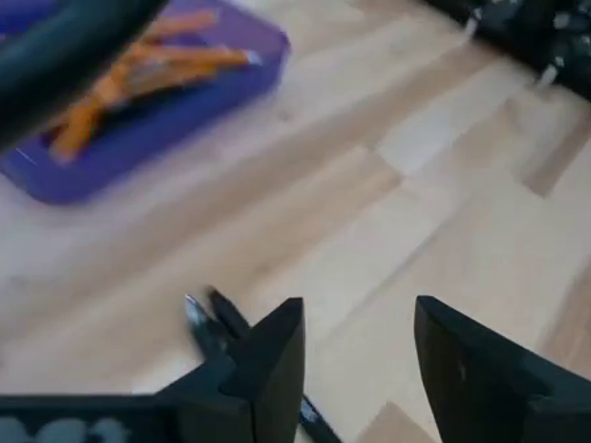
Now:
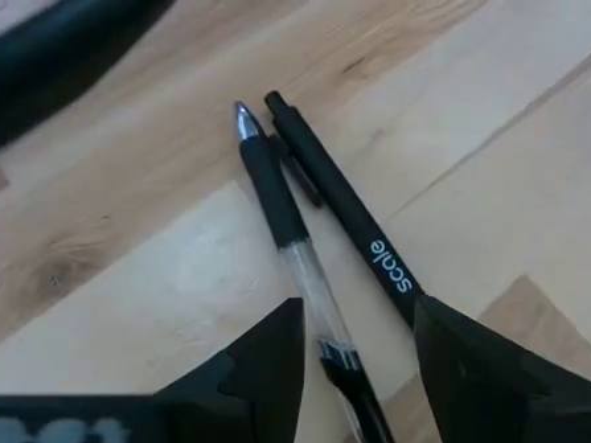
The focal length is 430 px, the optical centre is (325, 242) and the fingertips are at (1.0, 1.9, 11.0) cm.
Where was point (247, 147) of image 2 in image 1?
[197, 328]
